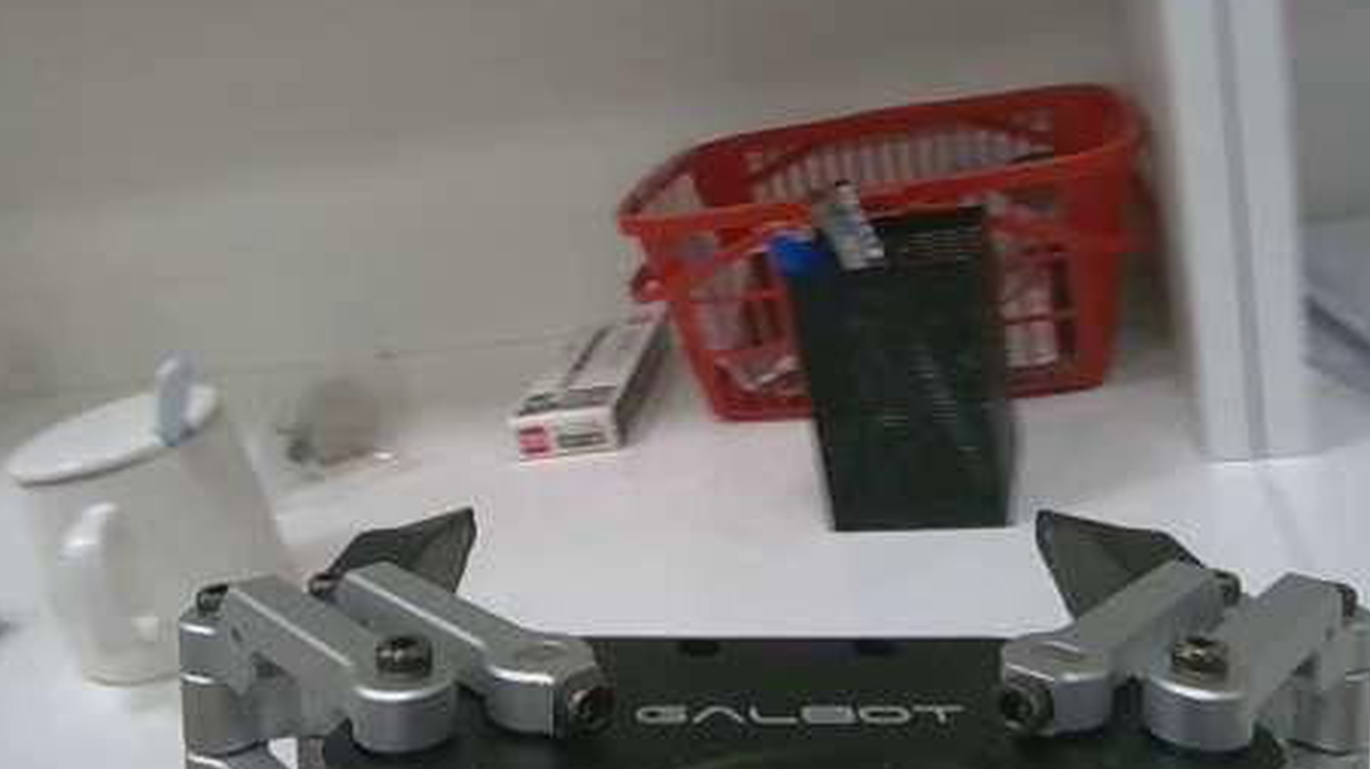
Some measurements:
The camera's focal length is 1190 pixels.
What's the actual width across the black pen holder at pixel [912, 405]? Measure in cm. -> 7.3 centimetres.
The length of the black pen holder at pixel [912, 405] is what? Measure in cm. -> 12.7 centimetres.
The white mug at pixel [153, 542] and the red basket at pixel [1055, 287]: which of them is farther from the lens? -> The red basket.
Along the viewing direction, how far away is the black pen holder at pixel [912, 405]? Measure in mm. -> 440 millimetres.
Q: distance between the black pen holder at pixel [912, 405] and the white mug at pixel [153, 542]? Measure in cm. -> 29.3 centimetres.
